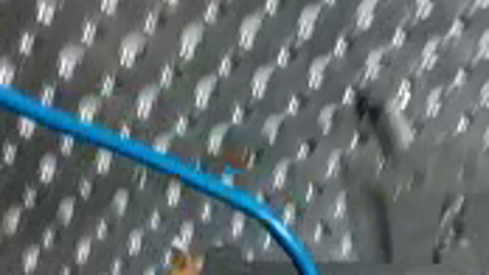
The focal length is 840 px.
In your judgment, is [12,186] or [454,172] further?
[12,186]

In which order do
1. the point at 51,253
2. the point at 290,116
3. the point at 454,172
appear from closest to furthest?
the point at 454,172
the point at 290,116
the point at 51,253

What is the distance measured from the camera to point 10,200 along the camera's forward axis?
31.5 cm

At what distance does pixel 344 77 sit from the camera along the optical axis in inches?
11.49

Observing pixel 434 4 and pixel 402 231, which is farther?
pixel 434 4

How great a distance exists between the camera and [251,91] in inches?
11.56

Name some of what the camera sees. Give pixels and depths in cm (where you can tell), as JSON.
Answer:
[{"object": "small blurred fitting", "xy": [448, 200], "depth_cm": 18.1}, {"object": "blue cable", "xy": [12, 99]}]

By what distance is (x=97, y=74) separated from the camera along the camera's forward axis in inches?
11.37

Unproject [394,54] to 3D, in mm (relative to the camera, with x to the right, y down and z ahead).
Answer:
(51, -29, 288)

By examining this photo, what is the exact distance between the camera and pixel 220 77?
0.290 m

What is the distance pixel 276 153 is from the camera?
0.308 m

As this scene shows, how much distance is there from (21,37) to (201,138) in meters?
0.068

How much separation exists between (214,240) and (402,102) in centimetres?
9.1

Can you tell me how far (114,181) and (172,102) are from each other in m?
0.039

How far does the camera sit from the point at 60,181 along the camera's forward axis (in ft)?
1.021

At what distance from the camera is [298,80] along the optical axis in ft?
0.959

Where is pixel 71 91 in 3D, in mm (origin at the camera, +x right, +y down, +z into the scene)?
(-57, -15, 292)

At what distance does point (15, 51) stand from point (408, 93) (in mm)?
132
